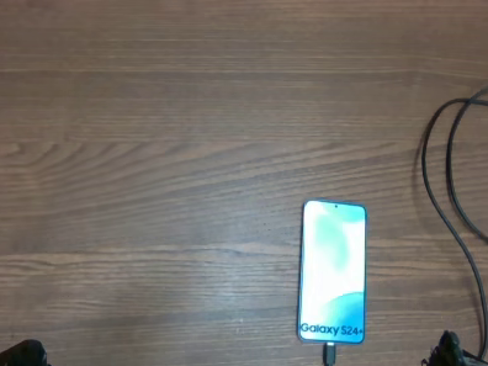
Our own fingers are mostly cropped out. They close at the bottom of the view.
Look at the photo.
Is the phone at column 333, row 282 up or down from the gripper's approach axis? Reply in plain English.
It's down.

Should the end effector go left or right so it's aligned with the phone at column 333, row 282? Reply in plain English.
Right, no doubt.

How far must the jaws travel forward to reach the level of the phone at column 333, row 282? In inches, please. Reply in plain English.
Approximately 11.9 inches.

